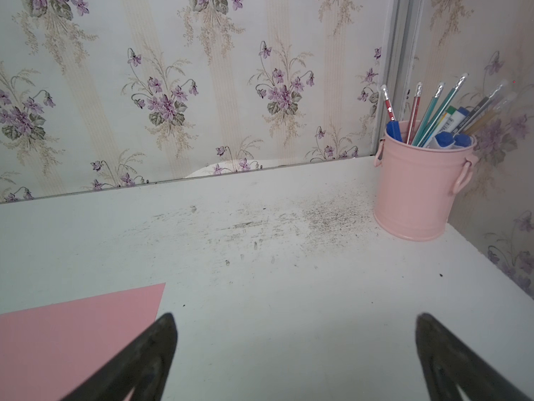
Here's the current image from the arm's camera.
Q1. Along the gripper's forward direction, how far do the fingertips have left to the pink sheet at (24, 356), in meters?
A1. 0.063

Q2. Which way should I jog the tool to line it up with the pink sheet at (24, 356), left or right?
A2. left

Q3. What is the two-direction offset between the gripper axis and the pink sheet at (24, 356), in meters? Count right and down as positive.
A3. [-0.236, 0.129]

